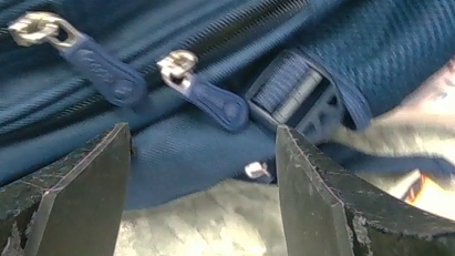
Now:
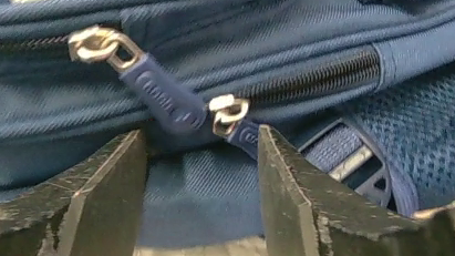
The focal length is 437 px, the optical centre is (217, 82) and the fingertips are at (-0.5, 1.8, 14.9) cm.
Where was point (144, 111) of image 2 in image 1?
[91, 86]
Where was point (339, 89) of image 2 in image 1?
[272, 22]
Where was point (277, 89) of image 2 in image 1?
[215, 35]
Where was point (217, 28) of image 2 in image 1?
out of view
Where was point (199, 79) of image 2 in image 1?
[140, 43]
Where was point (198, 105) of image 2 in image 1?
[136, 75]
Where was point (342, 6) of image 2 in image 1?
out of view
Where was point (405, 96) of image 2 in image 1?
[339, 16]
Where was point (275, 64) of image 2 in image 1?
[208, 14]
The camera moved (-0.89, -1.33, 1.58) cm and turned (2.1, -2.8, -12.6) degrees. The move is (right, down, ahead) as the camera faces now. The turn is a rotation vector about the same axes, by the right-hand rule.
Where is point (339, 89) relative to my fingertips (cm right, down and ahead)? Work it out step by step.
Match in image 1: (272, 22)
Lens distortion: small
Corrected for the turn = (272, 22) rotated by (-2.1, 2.8, 12.6) degrees = (304, 54)
Parallax in x = 304 - 339 = -35 px
Pixels from centre = 304 - 217 = 87 px
Depth = (focal length · move right - pixels from centre · move ahead) / parallax = (437 · (-0.89) - 87 · 1.58) / (-35) = (-388.93 - 137.46) / (-35) = -526.39 / (-35) = 15.0 cm
Right of the camera = (x - centre x) · depth / focal length = (339 - 217) · 15.0 / 437 = 4.2 cm
Down from the camera = (y - centre y) · depth / focal length = (89 - 82) · 15.0 / 437 = 0.2 cm
Offset = (right, down, depth) - fingertips = (4.2, 0.2, 15.0) - (-0.5, 1.8, 14.9) = (4.7, -1.6, 0.1) cm
Between the fingers? maybe
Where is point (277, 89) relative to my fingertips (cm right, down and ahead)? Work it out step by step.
Match in image 1: (215, 35)
Lens distortion: small
Corrected for the turn = (215, 35) rotated by (-2.1, 2.8, 12.6) degrees = (245, 54)
Parallax in y = 54 - 89 = -35 px
Pixels from centre = 54 - 82 = -28 px
Depth = (focal length · move down - pixels from centre · move ahead) / parallax = (437 · (-1.33) - (-28) · 1.58) / (-35) = (-581.21 - (-44.24)) / (-35) = -536.97 / (-35) = 15.3 cm
Right of the camera = (x - centre x) · depth / focal length = (277 - 217) · 15.3 / 437 = 2.1 cm
Down from the camera = (y - centre y) · depth / focal length = (89 - 82) · 15.3 / 437 = 0.2 cm
Offset = (right, down, depth) - fingertips = (2.1, 0.2, 15.3) - (-0.5, 1.8, 14.9) = (2.6, -1.6, 0.4) cm
Between the fingers? no
